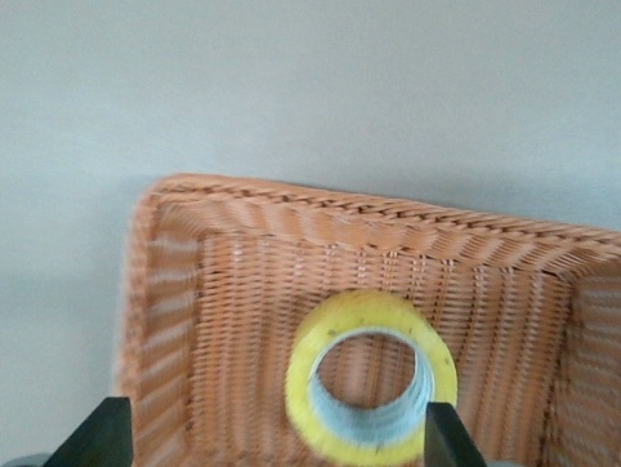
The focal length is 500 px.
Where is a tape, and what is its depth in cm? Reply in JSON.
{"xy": [379, 437], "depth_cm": 34.0}
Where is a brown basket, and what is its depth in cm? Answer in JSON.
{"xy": [552, 312], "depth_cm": 36.9}
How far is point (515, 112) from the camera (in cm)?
36.1
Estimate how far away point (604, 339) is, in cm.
34.1
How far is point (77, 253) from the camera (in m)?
0.38
